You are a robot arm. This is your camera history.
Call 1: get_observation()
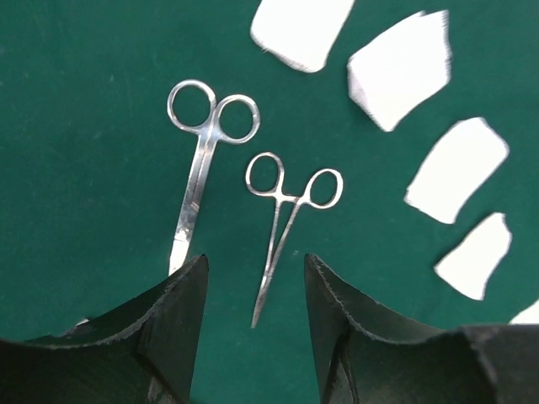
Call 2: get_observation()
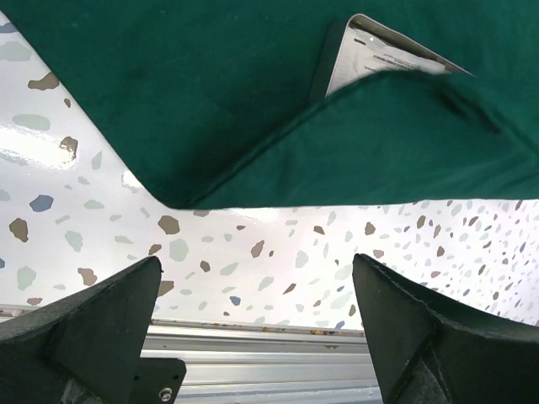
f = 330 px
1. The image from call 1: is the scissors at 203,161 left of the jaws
Yes
